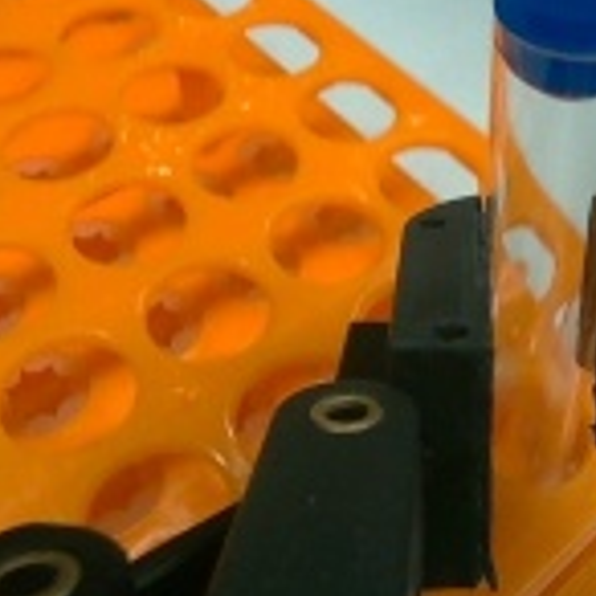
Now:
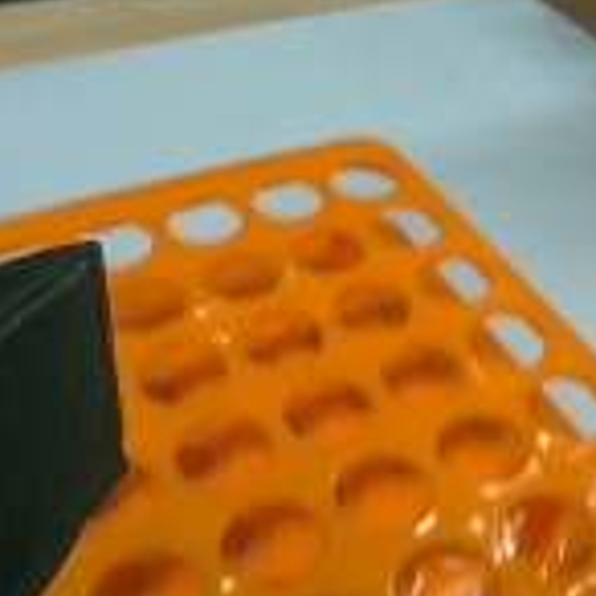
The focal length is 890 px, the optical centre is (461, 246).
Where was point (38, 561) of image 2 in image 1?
on the gripper
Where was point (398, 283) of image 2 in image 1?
out of view
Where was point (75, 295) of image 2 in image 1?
on the gripper
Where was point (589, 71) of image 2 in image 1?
out of view
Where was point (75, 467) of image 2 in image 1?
on the gripper
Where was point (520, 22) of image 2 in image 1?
out of view
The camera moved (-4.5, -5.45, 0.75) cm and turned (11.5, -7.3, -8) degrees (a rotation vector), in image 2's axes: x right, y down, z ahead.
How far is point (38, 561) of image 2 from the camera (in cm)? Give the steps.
In image 1: it moves with the camera, so can't triangulate
Depth ~ 7.5 cm
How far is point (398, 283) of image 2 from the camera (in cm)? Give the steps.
In image 1: out of view, so can't triangulate
Depth ~ 21.2 cm
